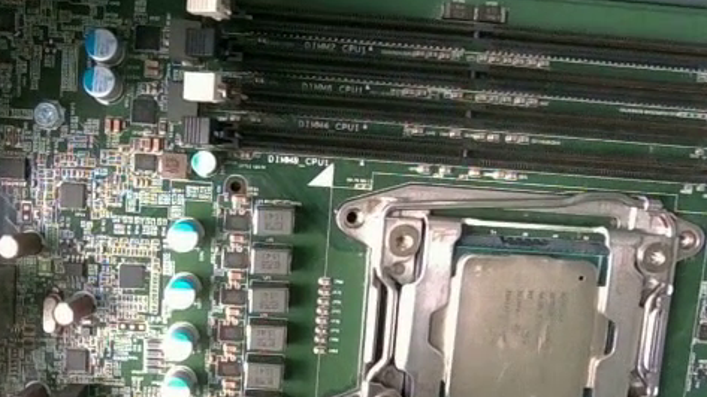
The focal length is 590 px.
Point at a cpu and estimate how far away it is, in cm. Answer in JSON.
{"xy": [523, 335], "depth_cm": 16.2}
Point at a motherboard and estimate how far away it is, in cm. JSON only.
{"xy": [120, 244], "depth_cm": 16.3}
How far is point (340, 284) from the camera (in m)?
0.167
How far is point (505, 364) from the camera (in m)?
0.163
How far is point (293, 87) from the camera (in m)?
0.159
